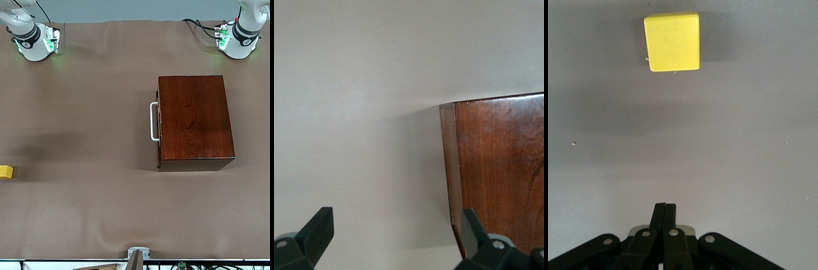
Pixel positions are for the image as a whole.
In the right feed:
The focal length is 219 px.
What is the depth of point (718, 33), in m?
0.240
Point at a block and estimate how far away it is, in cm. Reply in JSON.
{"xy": [671, 42], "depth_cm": 20.2}
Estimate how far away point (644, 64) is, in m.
0.261
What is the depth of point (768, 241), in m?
0.433
